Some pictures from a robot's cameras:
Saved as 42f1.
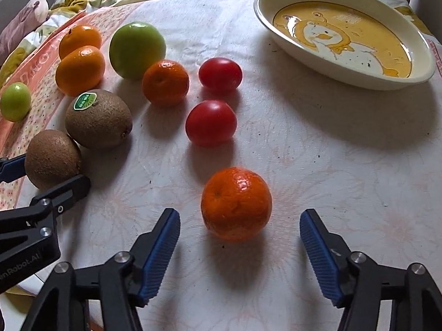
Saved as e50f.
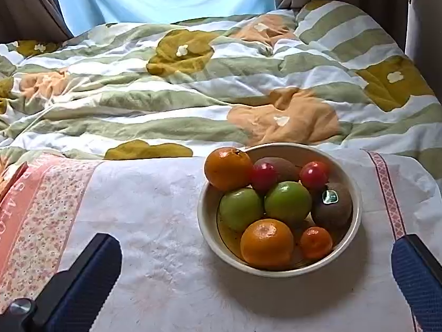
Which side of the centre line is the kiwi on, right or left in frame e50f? right
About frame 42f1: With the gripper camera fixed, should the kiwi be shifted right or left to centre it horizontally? right
